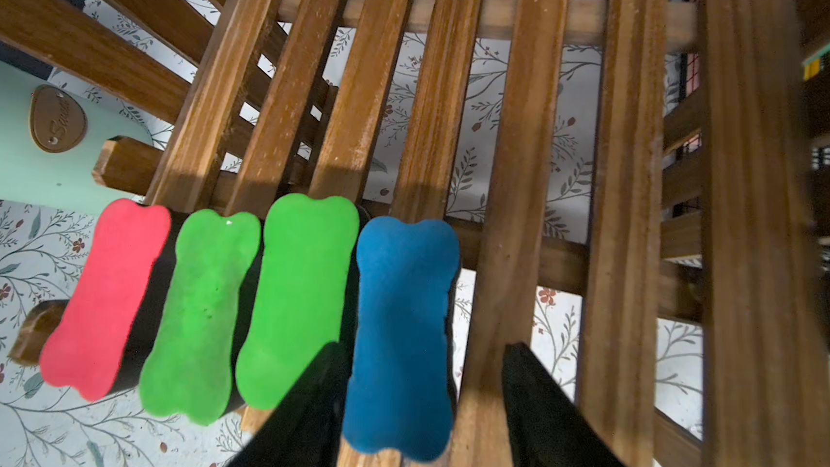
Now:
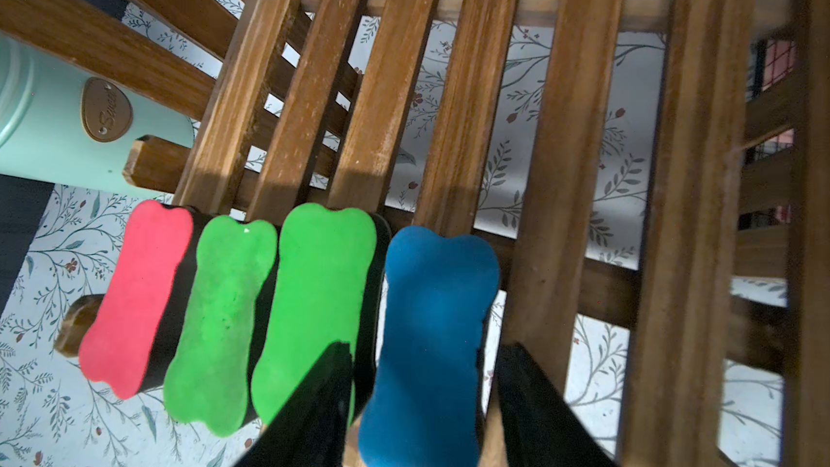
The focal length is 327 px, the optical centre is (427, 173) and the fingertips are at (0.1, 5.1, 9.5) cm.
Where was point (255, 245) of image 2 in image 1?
[239, 235]
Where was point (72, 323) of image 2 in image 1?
[32, 329]
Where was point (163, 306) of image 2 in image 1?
[138, 303]
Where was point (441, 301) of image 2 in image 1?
[411, 277]
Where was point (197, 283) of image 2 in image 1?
[177, 277]
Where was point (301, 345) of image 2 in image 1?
[287, 325]
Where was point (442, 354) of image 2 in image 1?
[414, 324]
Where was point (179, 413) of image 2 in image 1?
[157, 408]
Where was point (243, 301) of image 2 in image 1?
[226, 289]
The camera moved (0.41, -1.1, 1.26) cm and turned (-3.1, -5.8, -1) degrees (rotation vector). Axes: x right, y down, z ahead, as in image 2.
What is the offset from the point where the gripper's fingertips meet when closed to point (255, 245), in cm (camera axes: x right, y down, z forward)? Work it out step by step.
Same point in image 1: (239, 235)
Lens distortion: small
Without the rotation = (239, 235) rotated by (3.1, 5.8, 1) degrees = (281, 211)
Shift in y = 211 − 245 = -34 px
Pixels from centre = 211 − 173 = 38 px
Depth = (focal length × move down − pixels from centre × move ahead) ÷ shift = (327 × (-1.1) − 38 × 1.26) ÷ (-34) = (-359.7 − 47.88) ÷ (-34) = -407.58 ÷ (-34) = 12.0 cm
Right of the camera = (x − centre x) × depth ÷ focal length = (255 − 427) × 12.0 ÷ 327 = -6.3 cm
Down from the camera = (y − centre y) × depth ÷ focal length = (245 − 173) × 12.0 ÷ 327 = 2.6 cm
Offset = (right, down, depth) − fingertips = (-6.3, 2.6, 12.0) − (0.1, 5.1, 9.5) = (-6.4, -2.5, 2.5) cm
If I closed now, would that point be between the fingertips? no
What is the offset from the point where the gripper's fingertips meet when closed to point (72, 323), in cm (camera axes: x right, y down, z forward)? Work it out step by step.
Same point in image 1: (32, 329)
Lens distortion: small
Without the rotation = (32, 329) rotated by (3.1, 5.8, 1) degrees = (110, 287)
Shift in x = 110 − 72 = 38 px
Pixels from centre = 110 − 427 = -317 px
Depth = (focal length × move right − pixels from centre × move ahead) ÷ shift = (327 × 0.41 − (-317) × 1.26) ÷ 38 = (134.07 − (-399.42)) ÷ 38 = 533.49 ÷ 38 = 14.0 cm
Right of the camera ≈ -15.2 cm
Down from the camera ≈ 6.1 cm
Offset = (right, down, depth) − fingertips = (-15.2, 6.1, 14.0) − (0.1, 5.1, 9.5) = (-15.3, 1.0, 4.5) cm
If I closed now, would that point be between the fingertips? no
